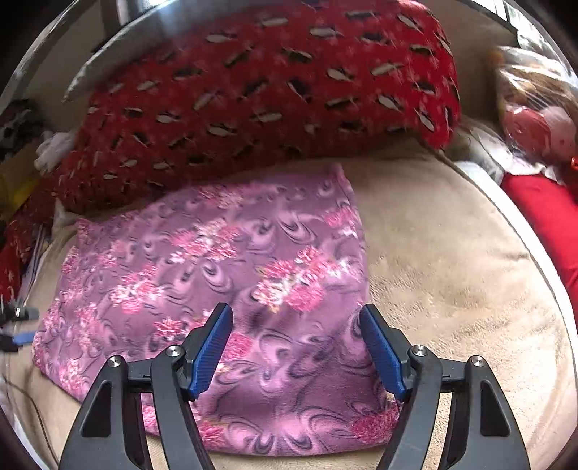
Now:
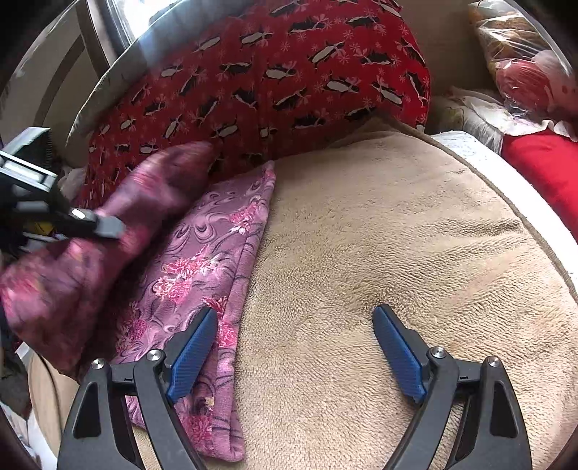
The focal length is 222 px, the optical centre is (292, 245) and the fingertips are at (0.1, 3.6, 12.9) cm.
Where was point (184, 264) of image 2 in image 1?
[288, 267]
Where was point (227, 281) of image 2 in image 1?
[365, 285]
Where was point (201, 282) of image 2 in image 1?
[339, 287]
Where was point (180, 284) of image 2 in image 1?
[304, 290]
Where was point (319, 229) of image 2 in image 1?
[409, 241]
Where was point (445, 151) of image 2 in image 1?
[474, 185]
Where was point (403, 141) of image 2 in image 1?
[445, 171]
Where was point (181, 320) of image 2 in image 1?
[323, 327]
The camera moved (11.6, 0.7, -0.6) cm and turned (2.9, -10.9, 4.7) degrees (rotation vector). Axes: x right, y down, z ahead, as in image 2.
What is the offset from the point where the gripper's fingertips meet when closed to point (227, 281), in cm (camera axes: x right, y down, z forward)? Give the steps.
In image 1: (365, 285)
Lens distortion: small
Without the rotation = (365, 285) rotated by (-2.9, 10.9, -4.7) degrees = (421, 292)
Shift in x = 421 - 227 = 194 px
Pixels from centre = 421 - 292 = 129 px
Depth = (focal length × move right - pixels from centre × move ahead) / shift = (222 × 11.6 - 129 × (-0.6)) / 194 = (2575.2 - (-77.4)) / 194 = 2652.6 / 194 = 13.7 cm
Right of the camera ≈ -4.2 cm
Down from the camera ≈ 2.3 cm
Offset = (right, down, depth) - fingertips = (-4.2, 2.3, 13.7) - (0.1, 3.6, 12.9) = (-4.3, -1.3, 0.8) cm
Between the fingers? maybe
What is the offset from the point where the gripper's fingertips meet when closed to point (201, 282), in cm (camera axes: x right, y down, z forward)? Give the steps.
In image 1: (339, 287)
Lens distortion: small
Without the rotation = (339, 287) rotated by (-2.9, 10.9, -4.7) degrees = (390, 296)
Shift in x = 390 - 201 = 189 px
Pixels from centre = 390 - 292 = 98 px
Depth = (focal length × move right - pixels from centre × move ahead) / shift = (222 × 11.6 - 98 × (-0.6)) / 189 = (2575.2 - (-58.8)) / 189 = 2634 / 189 = 13.9 cm
Right of the camera ≈ -6.2 cm
Down from the camera ≈ 2.5 cm
Offset = (right, down, depth) - fingertips = (-6.2, 2.5, 13.9) - (0.1, 3.6, 12.9) = (-6.3, -1.1, 1.0) cm
Between the fingers? no
